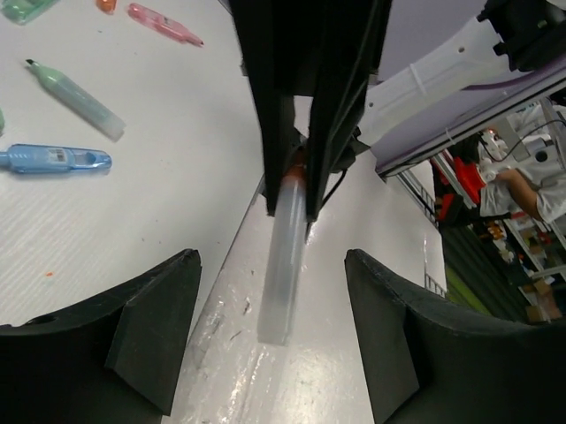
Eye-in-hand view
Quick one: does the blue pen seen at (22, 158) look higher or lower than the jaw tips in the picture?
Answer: The blue pen seen at (22, 158) is higher in the picture.
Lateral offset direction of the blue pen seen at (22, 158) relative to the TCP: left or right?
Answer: Looks like left.
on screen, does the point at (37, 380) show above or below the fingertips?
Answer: The point at (37, 380) appears below the fingertips in the photo.
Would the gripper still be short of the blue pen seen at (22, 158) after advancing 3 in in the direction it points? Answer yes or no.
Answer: yes
